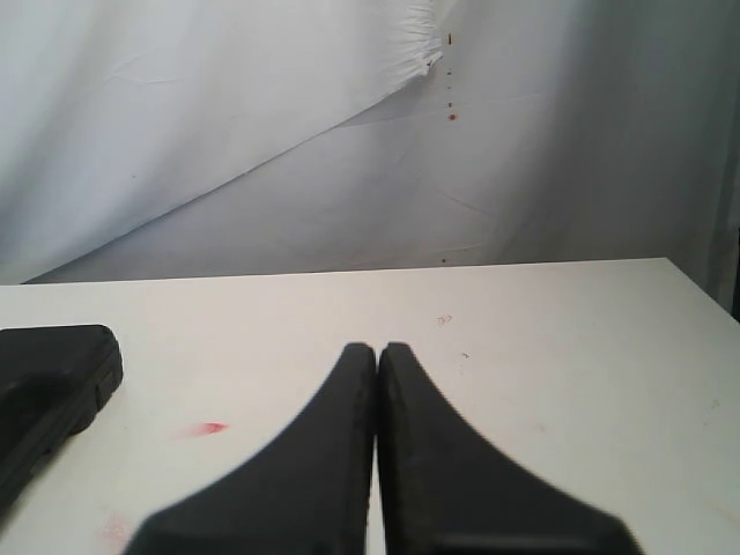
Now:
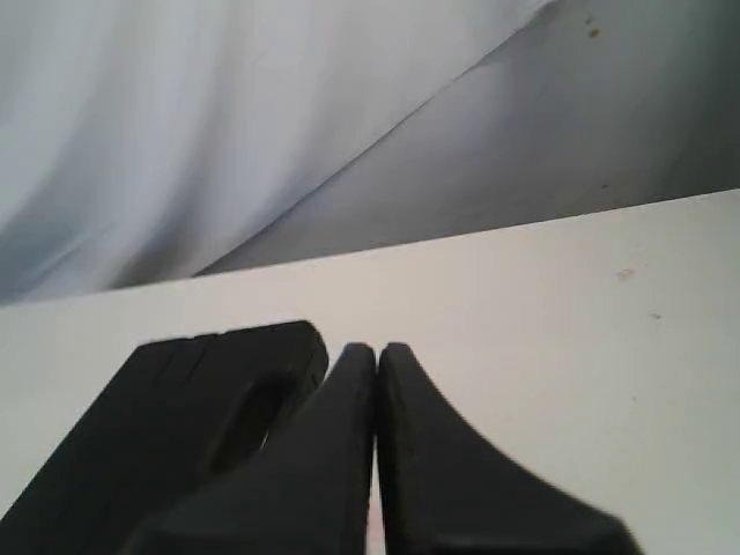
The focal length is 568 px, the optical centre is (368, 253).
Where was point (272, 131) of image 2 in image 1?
[121, 146]
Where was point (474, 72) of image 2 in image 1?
[340, 129]
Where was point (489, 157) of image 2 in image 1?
[344, 215]
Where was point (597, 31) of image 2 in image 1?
[455, 116]
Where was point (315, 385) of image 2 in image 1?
[98, 399]
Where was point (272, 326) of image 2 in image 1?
[61, 327]
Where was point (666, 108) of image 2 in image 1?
[504, 197]
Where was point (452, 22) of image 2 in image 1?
[325, 77]
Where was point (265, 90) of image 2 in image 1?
[121, 101]
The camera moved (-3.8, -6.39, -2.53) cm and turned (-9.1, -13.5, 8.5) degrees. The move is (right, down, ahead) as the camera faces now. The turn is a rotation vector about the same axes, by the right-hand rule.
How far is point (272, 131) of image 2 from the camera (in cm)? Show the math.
In image 1: (121, 146)
Lens distortion: small
With the camera's turn undone = (121, 146) rotated by (9.1, 13.5, -8.5) degrees = (243, 88)
Disparity in y = 88 − 131 = -43 px
Pixels from centre = 88 − 253 = -165 px
Depth = (focal length × move down − pixels from centre × move ahead) / disparity = (568 × (-6.39) − (-165) × (-2.53)) / (-43) = (-3629.52 − 417.45) / (-43) = -4046.97 / (-43) = 94.1 cm
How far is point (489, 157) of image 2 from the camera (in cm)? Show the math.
In image 1: (344, 215)
Lens distortion: small
With the camera's turn undone = (344, 215) rotated by (9.1, 13.5, -8.5) degrees = (467, 115)
Disparity in y = 115 − 157 = -42 px
Pixels from centre = 115 − 253 = -138 px
Depth = (focal length × move down − pixels from centre × move ahead) / disparity = (568 × (-6.39) − (-138) × (-2.53)) / (-42) = (-3629.52 − 349.14) / (-42) = -3978.66 / (-42) = 94.7 cm
